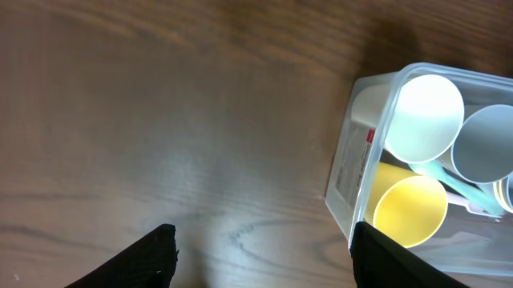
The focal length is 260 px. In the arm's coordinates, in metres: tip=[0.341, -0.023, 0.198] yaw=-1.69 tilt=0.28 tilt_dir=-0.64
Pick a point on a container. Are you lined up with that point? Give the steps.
Container: at (469, 248)
Going straight down, the gripper lands at: (231, 134)
Error right in the picture ≈ 0.347 m
Error up in the picture ≈ -0.176 m
Picture right, in the arm's axes = (cos(yaw), sin(yaw)) = (cos(-1.69), sin(-1.69)) = (-0.119, -0.993)
Picture up, in the arm's axes = (-sin(yaw), cos(yaw)) = (0.993, -0.119)
Move = error right * picture right + error up * picture up = 0.347 * (-0.119, -0.993) + (-0.176) * (0.993, -0.119) = (-0.216, -0.324) m
Target = tip + move = (0.341, -0.023) + (-0.216, -0.324) = (0.125, -0.347) m
Distance to move = sqrt((-0.216)^2 + (-0.324)^2) = 0.389 m
Lined up (within 0.02 m)? 0.389 >= 0.02, so no
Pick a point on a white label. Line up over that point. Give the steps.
White label: at (361, 135)
Going straight down, the gripper lands at: (231, 134)
Error right in the picture ≈ 0.120 m
Error up in the picture ≈ 0.009 m
Picture right, in the arm's axes = (cos(yaw), sin(yaw)) = (cos(-1.69), sin(-1.69)) = (-0.119, -0.993)
Picture up, in the arm's axes = (-sin(yaw), cos(yaw)) = (0.993, -0.119)
Move = error right * picture right + error up * picture up = 0.120 * (-0.119, -0.993) + 0.009 * (0.993, -0.119) = (-0.005, -0.120) m
Target = tip + move = (0.341, -0.023) + (-0.005, -0.120) = (0.336, -0.143) m
Distance to move = sqrt((-0.005)^2 + (-0.120)^2) = 0.120 m
Lined up before moving (within 0.02 m)? 0.120 >= 0.02, so no
